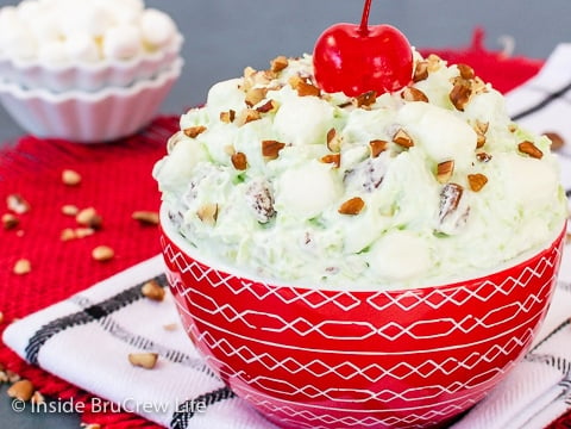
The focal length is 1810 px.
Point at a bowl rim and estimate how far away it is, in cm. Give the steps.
Location: (301, 288)
Edge pixels: (162, 253), (562, 246)
Span in pixels = √((562 − 162)² + (253 − 246)²) = 400 px
Real span ≈ 11.1 cm
Depth = focal length × real span ÷ span in pixels = 1810 × 11.1 ÷ 400 = 50.2 cm
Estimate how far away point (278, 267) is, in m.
0.483
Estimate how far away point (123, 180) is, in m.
0.710
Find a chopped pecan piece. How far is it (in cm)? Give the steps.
Location: (261, 200)
Edge pixels: (253, 181), (267, 222)
Span in pixels = √((267 − 253)² + (222 − 181)²) = 43 px
Real span ≈ 1.1 cm
Depth = focal length × real span ÷ span in pixels = 1810 × 1.1 ÷ 43 = 46.3 cm
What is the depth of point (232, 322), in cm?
49.6
